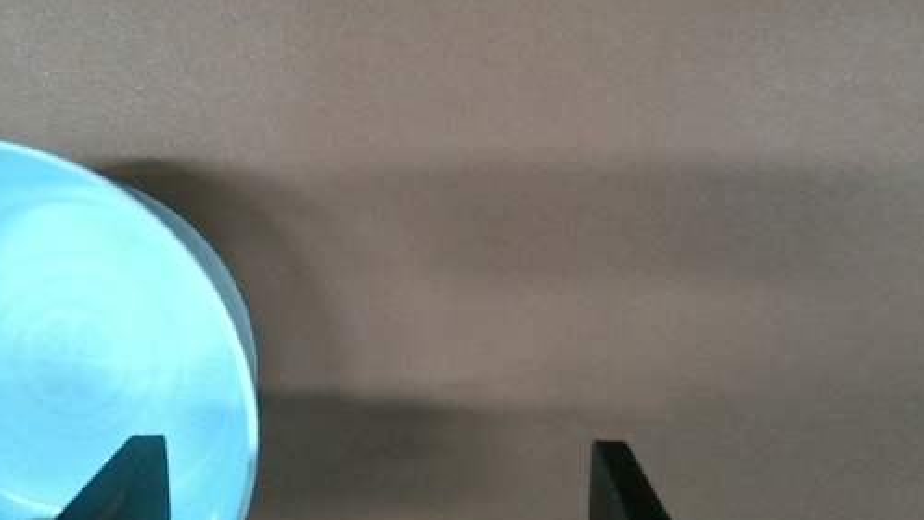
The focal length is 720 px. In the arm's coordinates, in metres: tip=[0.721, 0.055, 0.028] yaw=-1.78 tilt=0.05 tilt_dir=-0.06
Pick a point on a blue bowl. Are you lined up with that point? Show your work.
Blue bowl: pixel (30, 368)
Where the gripper would land: (392, 410)
Offset right in the image ≈ -0.093 m
Offset up in the image ≈ 0.015 m
Image right, in the arm's axes = (cos(yaw), sin(yaw)) = (cos(-1.78), sin(-1.78)) = (-0.208, -0.978)
Image up, in the arm's axes = (-sin(yaw), cos(yaw)) = (0.978, -0.208)
Move = offset right × image right + offset up × image up = -0.093 × (-0.208, -0.978) + 0.015 × (0.978, -0.208) = (0.034, 0.088) m
Target = tip + move = (0.721, 0.055) + (0.034, 0.088) = (0.755, 0.143) m
Length of the move = √(0.034² + 0.088²) = 0.094 m
Lined up (within 0.02 m)? 0.094 ≥ 0.02, so no
